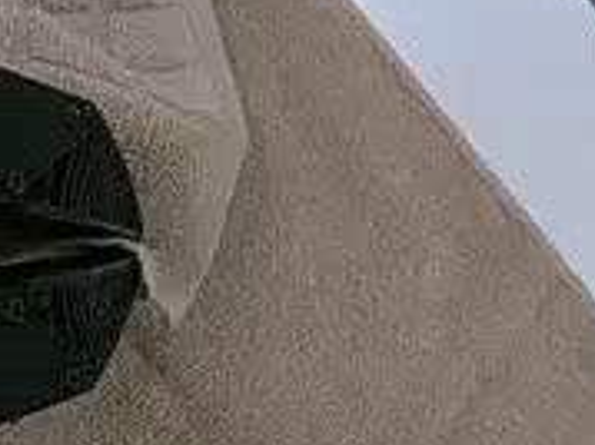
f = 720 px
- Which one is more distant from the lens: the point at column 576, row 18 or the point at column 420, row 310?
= point at column 576, row 18
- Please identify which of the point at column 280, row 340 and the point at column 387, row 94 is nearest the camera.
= point at column 280, row 340
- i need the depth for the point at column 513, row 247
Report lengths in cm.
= 30.0
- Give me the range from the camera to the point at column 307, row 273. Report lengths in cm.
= 25.2
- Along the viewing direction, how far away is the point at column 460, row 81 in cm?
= 33.0
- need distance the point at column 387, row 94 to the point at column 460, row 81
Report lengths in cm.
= 5.1
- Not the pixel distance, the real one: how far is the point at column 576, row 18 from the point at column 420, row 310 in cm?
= 21.8
